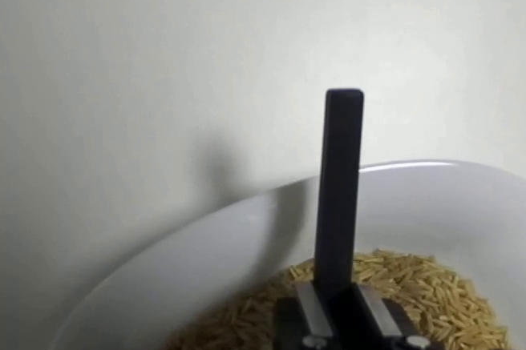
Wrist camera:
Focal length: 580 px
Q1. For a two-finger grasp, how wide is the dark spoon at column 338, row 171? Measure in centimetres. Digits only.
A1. 1.0

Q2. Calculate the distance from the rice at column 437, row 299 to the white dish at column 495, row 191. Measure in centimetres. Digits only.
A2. 4.4

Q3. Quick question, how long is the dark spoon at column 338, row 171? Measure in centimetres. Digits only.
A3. 5.7

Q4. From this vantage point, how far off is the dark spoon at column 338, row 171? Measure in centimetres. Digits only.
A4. 15.5

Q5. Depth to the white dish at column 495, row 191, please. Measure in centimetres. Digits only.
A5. 20.3

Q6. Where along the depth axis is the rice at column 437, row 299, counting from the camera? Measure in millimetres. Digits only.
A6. 217

